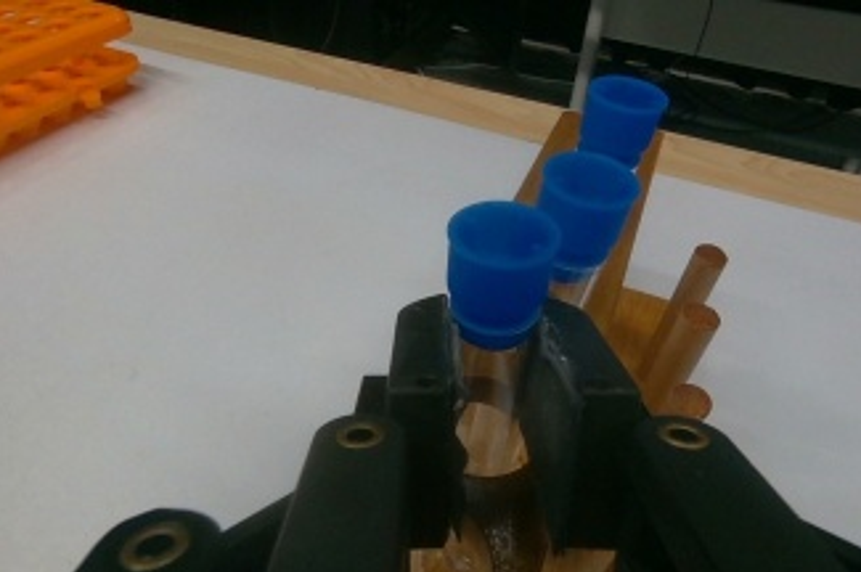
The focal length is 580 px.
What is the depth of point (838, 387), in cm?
22.5
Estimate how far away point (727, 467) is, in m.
0.06
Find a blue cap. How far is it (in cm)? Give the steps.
Pixel: (504, 237)
Edges: (503, 202), (503, 348)
Apparent size = 348 - 202 = 146 px
Real size ≈ 2.0 cm
Distance = focal length * real size / apparent size = 580 * 2.0 / 146 = 7.9 cm
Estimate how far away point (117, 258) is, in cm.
26.8
